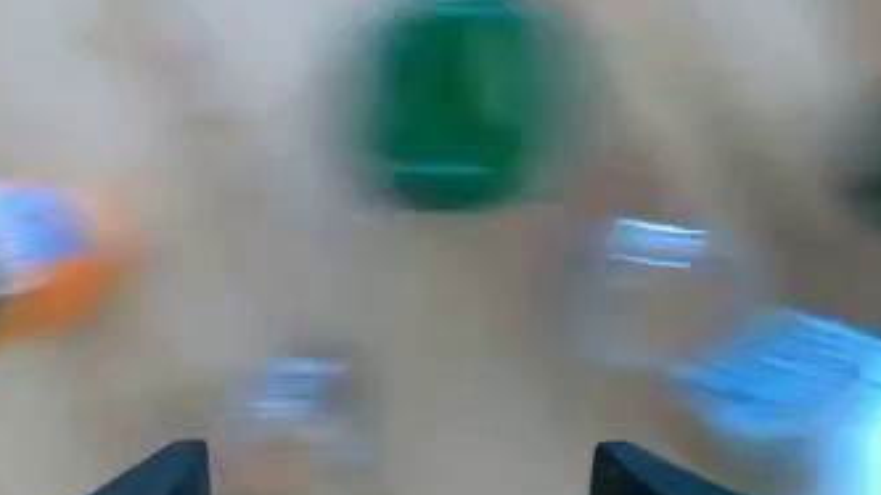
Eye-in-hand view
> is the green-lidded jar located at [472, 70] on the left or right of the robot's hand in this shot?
Right
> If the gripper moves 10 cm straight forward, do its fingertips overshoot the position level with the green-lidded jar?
Yep
